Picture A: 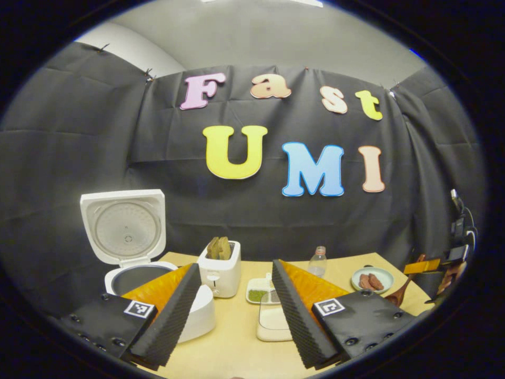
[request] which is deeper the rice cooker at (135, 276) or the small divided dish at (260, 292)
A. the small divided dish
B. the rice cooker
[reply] A.
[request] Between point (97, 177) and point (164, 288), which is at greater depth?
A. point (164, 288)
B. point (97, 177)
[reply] B.
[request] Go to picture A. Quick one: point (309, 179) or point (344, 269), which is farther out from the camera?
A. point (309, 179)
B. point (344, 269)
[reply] A.
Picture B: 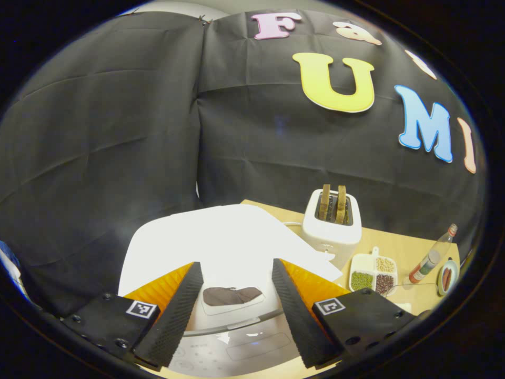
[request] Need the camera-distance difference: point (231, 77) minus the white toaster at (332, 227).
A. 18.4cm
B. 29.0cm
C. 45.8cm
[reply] B.
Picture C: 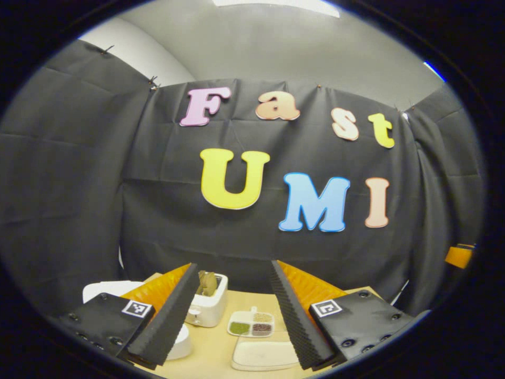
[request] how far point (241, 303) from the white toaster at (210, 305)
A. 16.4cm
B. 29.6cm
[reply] B.
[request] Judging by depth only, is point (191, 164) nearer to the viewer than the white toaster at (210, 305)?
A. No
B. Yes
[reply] A.
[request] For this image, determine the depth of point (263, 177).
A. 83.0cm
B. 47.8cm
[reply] A.
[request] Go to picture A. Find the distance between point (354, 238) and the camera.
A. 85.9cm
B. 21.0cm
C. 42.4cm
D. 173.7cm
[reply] A.
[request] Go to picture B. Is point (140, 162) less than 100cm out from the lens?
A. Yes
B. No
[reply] A.
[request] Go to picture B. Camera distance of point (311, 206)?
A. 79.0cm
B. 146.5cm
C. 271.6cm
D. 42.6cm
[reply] D.
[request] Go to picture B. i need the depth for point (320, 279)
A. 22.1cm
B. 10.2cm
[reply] B.
